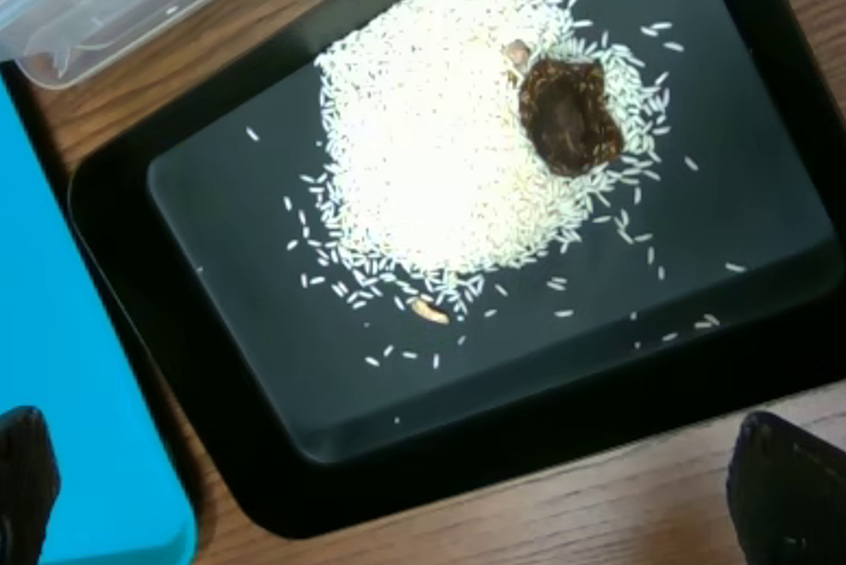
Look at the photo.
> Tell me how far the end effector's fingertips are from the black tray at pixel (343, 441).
252mm.
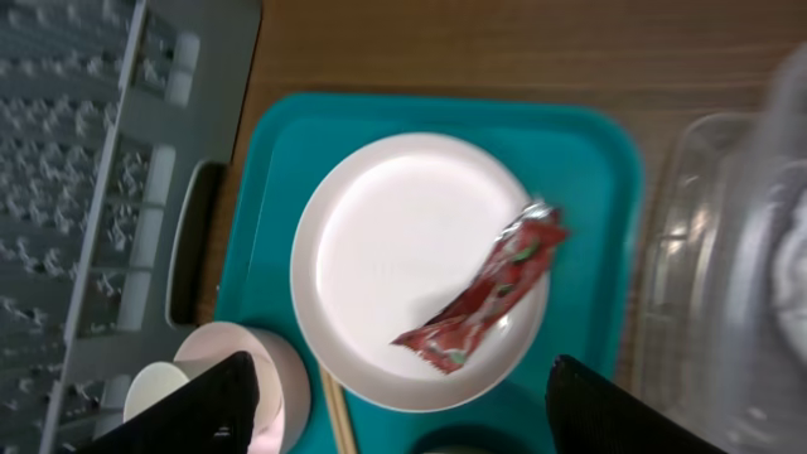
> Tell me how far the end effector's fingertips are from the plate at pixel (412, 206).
208mm.
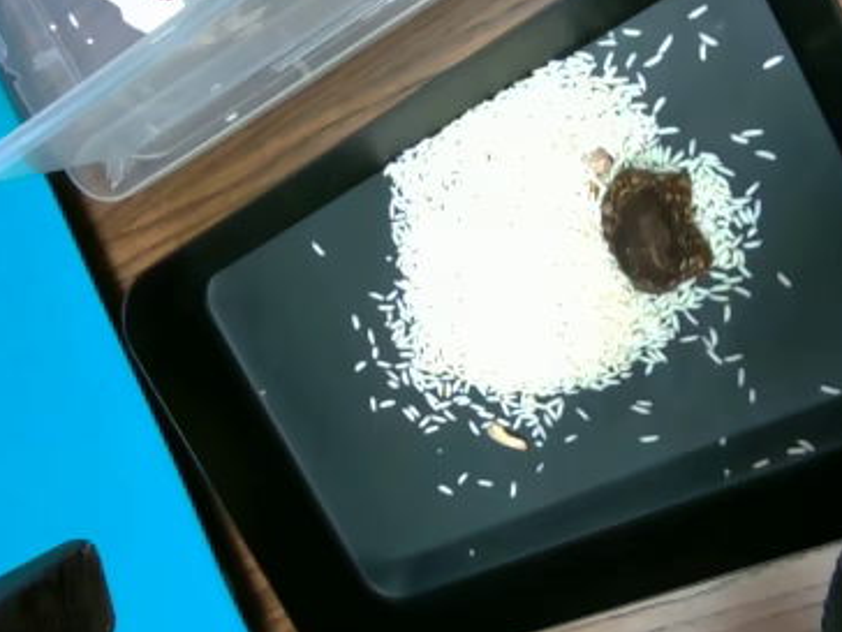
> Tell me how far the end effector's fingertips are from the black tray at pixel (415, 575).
251mm.
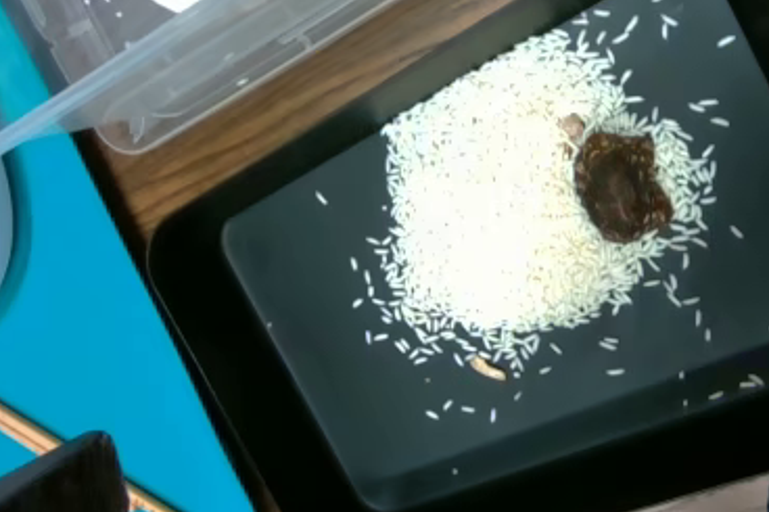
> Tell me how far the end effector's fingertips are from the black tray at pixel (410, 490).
255mm.
